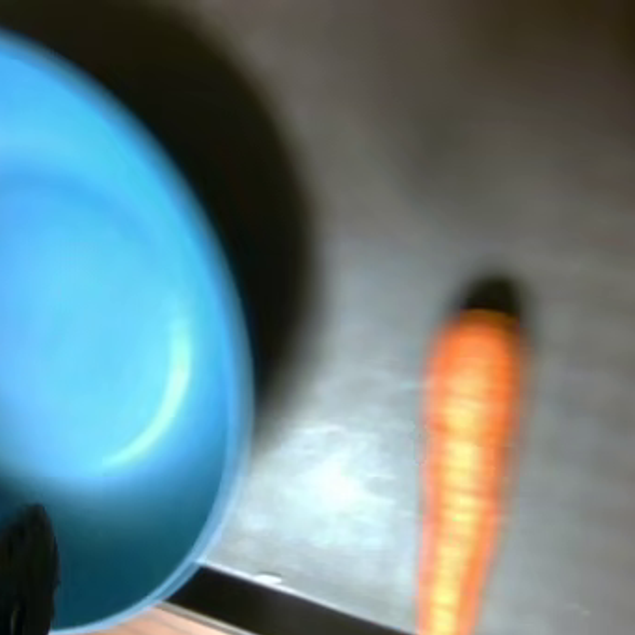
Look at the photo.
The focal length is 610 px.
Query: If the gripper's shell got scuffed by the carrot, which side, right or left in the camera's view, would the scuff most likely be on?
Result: right
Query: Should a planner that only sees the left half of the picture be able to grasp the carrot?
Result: no
